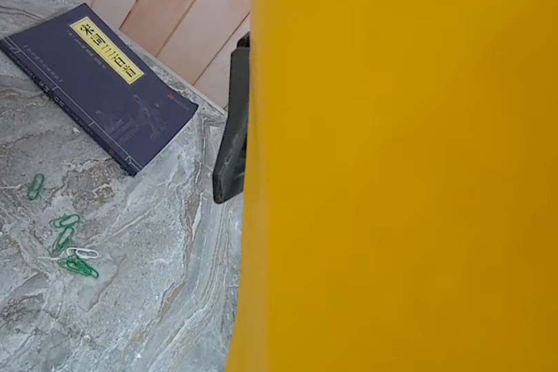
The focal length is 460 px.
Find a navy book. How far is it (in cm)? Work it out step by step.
Location: (99, 85)
Endpoints: (42, 22), (168, 144)
Size in pixels = √((168 - 42)² + (144 - 22)²) = 175 px
Physical size ≈ 18.3 cm
Depth = focal length · physical size / size in pixels = 460 · 18.3 / 175 = 48.1 cm
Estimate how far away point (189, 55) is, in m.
0.701
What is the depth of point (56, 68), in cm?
48.6
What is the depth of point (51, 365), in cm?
33.0
